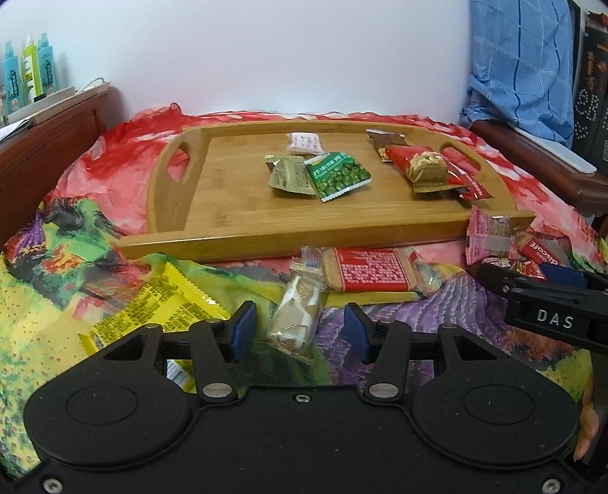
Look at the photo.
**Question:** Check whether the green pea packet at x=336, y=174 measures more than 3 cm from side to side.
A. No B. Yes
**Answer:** B

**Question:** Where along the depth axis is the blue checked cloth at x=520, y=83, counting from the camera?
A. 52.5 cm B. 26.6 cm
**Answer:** A

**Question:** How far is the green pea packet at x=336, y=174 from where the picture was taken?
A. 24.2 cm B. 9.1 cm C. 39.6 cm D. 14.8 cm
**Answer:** A

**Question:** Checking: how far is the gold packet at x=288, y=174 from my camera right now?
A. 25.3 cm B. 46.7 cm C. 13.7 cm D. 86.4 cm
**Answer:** A

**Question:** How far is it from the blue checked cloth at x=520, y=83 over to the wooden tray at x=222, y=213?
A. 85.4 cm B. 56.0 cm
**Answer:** A

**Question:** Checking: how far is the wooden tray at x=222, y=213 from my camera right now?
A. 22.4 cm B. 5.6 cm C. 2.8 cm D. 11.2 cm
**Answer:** A

